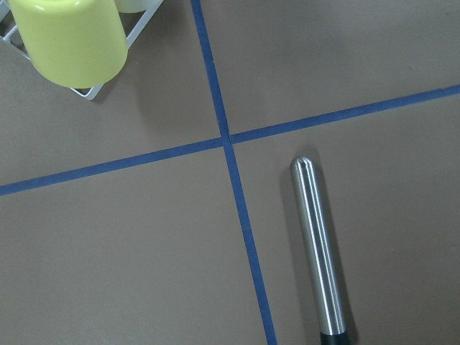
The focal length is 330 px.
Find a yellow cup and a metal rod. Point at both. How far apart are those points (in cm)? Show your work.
Yellow cup: pixel (74, 39), depth ≈ 22.2 cm
Metal rod: pixel (329, 312), depth ≈ 32.6 cm
Gap in the image plane ≈ 30.1 cm
Depth gap = 32.6 − 22.2 = 10.4 cm
Straight-line distance = √(gap in the image plane² + depth gap²) = √(30.1² + 10.4²) = 31.8 cm
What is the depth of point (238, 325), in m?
0.343
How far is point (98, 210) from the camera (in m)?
0.346
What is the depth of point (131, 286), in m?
0.344
